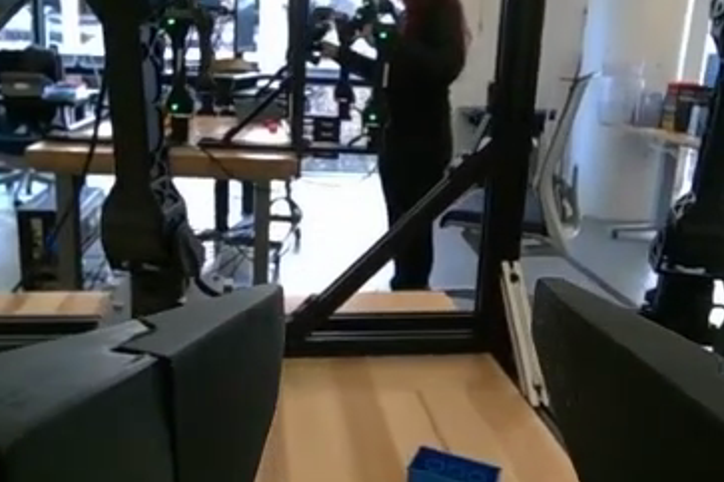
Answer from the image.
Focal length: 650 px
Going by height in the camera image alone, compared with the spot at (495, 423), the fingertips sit higher.
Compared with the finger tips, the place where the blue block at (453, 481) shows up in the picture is lower.
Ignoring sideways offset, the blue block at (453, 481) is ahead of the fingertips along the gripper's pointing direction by 28 centimeters.
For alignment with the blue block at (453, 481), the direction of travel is right.
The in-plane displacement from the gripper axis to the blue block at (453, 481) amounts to 7 centimeters right and 30 centimeters down.
